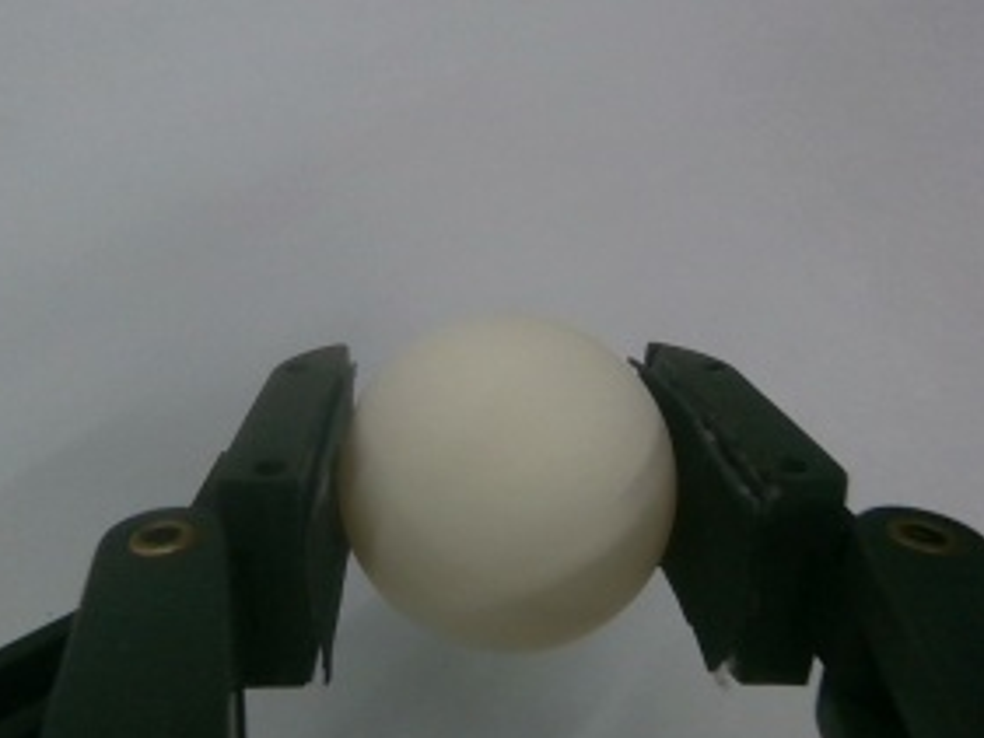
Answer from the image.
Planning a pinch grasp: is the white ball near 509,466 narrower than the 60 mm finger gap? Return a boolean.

True

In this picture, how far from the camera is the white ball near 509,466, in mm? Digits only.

69

